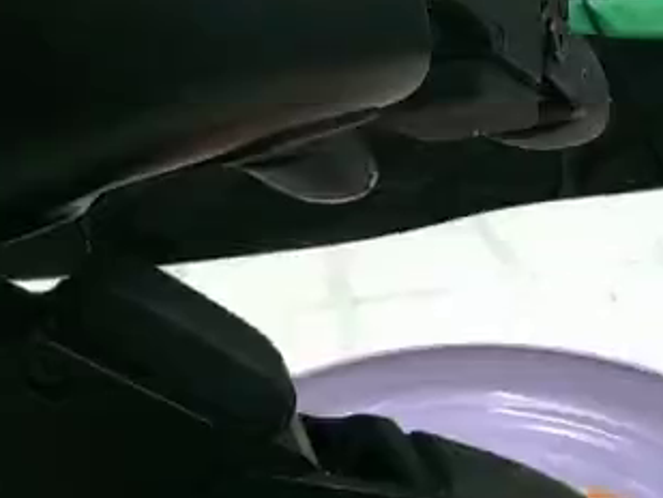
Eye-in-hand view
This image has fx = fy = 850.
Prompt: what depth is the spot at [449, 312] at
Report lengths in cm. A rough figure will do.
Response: 40 cm.

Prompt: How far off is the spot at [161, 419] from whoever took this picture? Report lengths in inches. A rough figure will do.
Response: 4 in.

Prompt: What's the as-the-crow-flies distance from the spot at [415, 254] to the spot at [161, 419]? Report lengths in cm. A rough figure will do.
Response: 39 cm.

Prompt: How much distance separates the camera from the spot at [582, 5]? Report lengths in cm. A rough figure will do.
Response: 77 cm.

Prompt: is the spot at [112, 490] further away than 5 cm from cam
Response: Yes.

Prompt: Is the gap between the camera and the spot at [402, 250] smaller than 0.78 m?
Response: Yes.

